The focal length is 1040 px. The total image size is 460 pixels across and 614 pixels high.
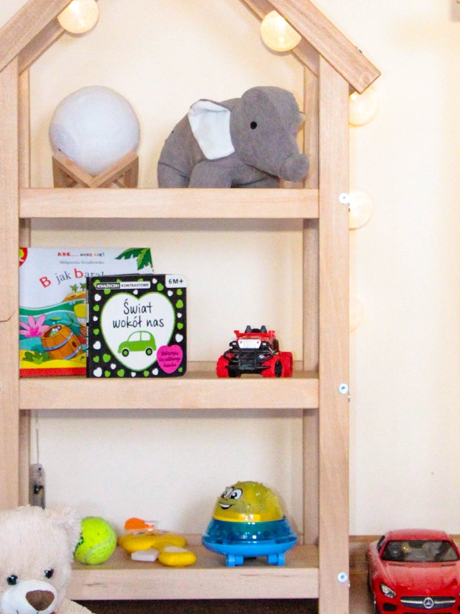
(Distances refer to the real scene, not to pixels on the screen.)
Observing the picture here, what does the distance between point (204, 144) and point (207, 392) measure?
1.57ft

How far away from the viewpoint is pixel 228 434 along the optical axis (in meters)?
2.32

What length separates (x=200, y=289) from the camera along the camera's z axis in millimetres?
2305

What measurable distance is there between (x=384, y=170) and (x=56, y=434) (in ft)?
3.06

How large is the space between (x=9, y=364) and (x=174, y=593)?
53 centimetres

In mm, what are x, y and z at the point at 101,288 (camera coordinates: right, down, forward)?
(-247, -36, 2001)

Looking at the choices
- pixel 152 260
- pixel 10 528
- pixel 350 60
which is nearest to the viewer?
pixel 10 528

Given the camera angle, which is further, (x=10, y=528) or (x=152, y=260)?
(x=152, y=260)

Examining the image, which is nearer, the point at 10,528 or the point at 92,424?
the point at 10,528

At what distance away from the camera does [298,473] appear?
2.32 m

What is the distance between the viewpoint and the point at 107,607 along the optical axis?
206 centimetres

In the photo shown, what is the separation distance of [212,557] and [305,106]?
3.11ft

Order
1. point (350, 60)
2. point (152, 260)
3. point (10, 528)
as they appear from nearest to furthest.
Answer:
point (10, 528) < point (350, 60) < point (152, 260)

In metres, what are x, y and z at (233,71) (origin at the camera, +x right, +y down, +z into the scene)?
(0.01, -0.52, 2.29)

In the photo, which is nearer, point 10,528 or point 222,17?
point 10,528

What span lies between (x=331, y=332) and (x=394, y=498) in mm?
567

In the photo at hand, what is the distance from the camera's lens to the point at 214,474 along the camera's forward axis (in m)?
2.32

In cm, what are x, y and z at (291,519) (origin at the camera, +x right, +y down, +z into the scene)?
(14, 47, 233)

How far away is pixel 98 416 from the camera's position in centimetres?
230

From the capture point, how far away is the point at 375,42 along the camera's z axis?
2315 millimetres

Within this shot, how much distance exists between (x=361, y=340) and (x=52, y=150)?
2.62 feet

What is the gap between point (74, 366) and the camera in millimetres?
2080

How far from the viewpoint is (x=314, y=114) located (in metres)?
2.06
